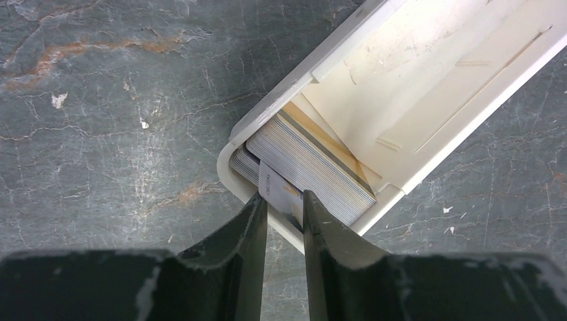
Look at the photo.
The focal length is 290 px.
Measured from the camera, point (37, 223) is 19 centimeters away.
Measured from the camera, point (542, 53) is 17 centimeters away.
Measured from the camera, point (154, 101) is 18 centimeters away.
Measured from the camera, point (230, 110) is 20 centimeters away.
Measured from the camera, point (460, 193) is 27 centimeters away.
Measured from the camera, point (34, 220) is 19 centimeters away.
